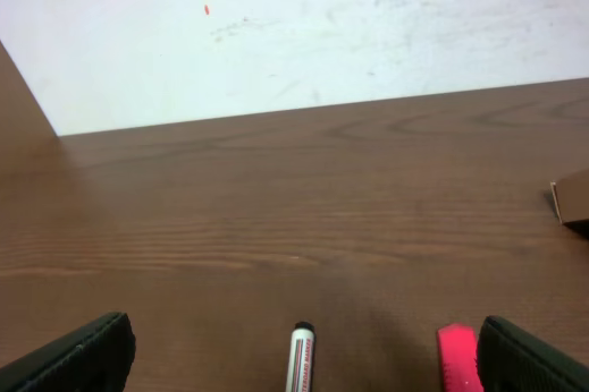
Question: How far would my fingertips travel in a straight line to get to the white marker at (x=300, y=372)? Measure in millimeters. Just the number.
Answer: 160

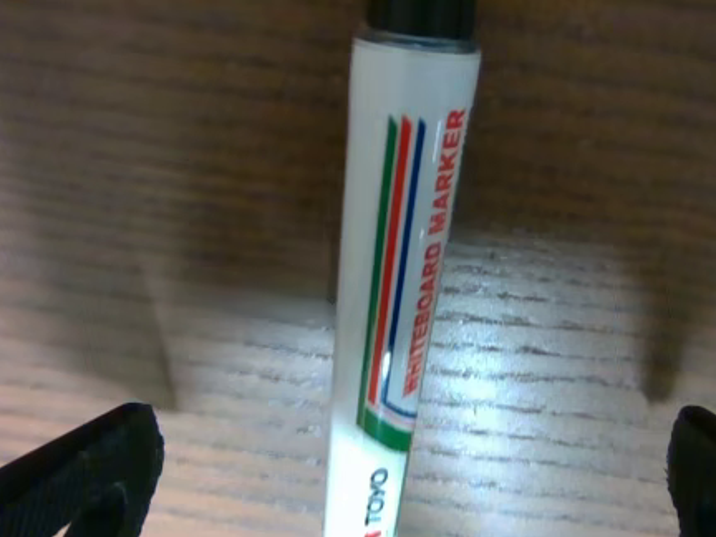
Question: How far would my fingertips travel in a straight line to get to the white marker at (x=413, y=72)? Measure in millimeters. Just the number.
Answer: 63

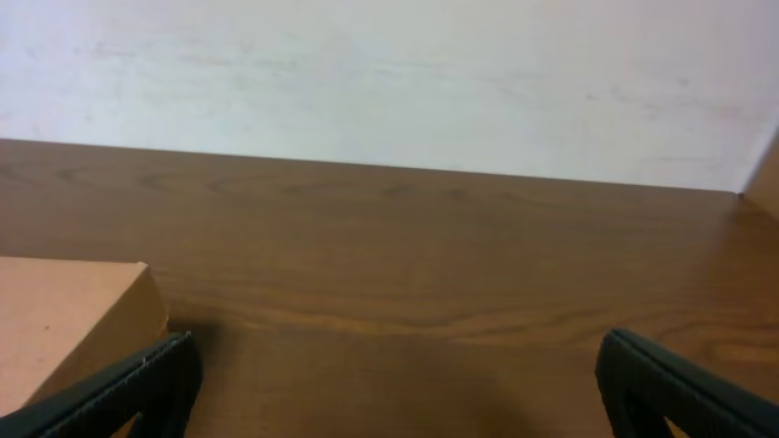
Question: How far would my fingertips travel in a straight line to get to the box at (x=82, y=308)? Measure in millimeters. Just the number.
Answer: 172

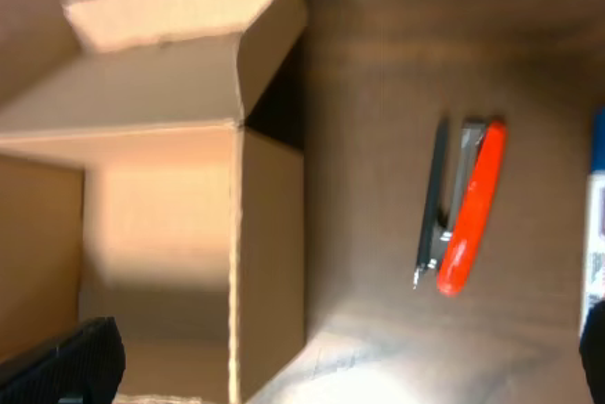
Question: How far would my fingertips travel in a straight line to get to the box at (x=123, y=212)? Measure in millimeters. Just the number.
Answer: 295

